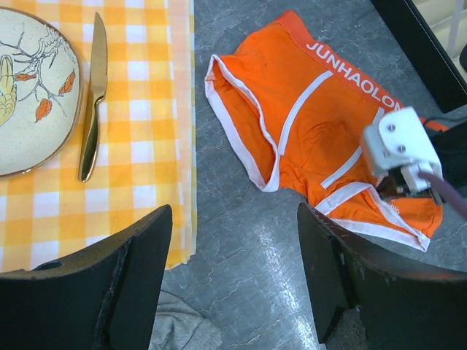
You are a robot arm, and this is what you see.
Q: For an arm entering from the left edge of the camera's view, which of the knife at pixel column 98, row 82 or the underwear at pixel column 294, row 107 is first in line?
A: The knife
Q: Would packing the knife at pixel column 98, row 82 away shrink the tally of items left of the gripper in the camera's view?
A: Yes
